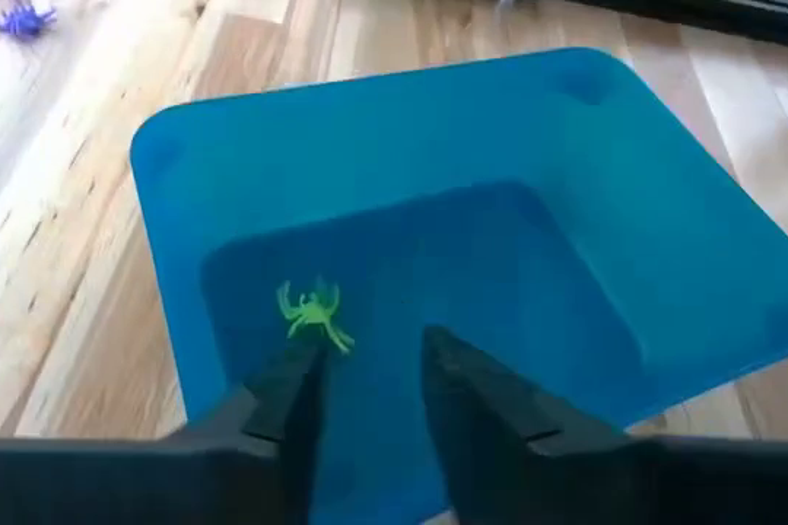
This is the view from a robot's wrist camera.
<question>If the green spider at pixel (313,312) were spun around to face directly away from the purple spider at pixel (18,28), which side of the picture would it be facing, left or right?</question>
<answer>right</answer>
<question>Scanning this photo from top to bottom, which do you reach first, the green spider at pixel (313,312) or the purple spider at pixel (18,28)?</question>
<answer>the purple spider</answer>
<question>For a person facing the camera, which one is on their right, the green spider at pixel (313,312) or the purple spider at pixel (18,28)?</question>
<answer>the purple spider</answer>
